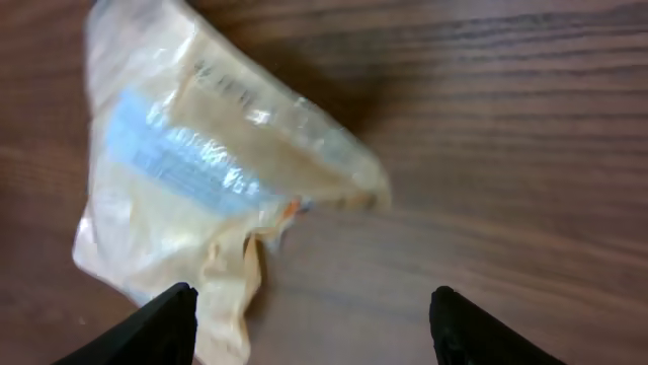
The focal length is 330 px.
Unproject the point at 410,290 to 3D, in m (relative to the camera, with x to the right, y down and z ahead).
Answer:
(0.055, 0.067, 0.200)

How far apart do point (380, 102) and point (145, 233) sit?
145 millimetres

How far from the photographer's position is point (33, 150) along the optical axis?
0.759 ft

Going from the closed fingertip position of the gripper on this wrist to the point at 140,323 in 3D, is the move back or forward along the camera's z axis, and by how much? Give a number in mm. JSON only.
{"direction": "back", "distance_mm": 26}

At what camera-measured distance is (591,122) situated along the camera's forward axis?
0.144m

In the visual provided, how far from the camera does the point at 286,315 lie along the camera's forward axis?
232 millimetres

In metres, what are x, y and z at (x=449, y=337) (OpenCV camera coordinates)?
(0.032, 0.039, 0.082)

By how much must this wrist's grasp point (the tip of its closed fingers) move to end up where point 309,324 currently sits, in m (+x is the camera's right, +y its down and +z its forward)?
(-0.008, 0.066, 0.136)

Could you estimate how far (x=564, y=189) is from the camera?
157 mm

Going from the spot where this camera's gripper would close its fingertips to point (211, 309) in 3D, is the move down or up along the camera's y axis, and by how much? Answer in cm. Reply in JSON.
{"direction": "down", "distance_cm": 4.6}

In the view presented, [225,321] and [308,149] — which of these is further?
[225,321]

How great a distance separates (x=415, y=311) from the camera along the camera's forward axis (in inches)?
8.06

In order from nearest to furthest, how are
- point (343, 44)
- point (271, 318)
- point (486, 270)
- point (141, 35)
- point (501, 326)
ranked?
point (501, 326) < point (141, 35) < point (343, 44) < point (486, 270) < point (271, 318)

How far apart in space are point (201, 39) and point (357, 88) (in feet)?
0.245

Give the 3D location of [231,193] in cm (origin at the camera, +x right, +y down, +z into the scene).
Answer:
(-4.2, 0.6, 15.4)

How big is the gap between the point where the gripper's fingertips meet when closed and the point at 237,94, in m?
0.083

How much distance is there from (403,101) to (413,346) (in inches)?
6.25

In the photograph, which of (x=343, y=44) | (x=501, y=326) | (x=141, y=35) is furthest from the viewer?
(x=343, y=44)

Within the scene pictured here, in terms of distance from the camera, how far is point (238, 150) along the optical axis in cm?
13.7

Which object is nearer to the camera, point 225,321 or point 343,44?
point 343,44

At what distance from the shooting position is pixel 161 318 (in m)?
0.075

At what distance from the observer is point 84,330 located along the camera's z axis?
30.1cm

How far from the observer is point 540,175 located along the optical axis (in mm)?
158

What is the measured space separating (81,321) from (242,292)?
20.3cm

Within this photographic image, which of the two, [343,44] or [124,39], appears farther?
[343,44]

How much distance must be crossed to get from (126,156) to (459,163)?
162 mm

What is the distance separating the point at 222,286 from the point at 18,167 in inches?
7.30
